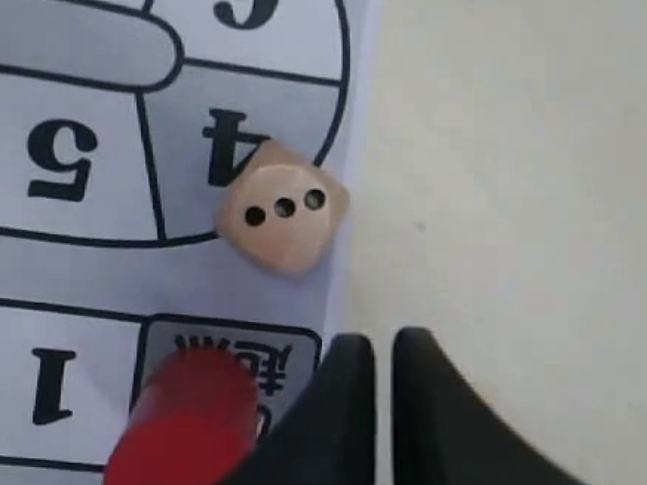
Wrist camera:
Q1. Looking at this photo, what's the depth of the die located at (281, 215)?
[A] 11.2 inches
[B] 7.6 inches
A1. [B]

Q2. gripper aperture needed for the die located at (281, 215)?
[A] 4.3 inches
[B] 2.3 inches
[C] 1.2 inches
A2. [C]

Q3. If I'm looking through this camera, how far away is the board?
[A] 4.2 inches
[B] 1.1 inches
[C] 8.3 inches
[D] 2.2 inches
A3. [C]

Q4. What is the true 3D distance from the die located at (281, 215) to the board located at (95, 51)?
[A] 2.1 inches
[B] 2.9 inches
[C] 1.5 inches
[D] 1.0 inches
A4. [B]

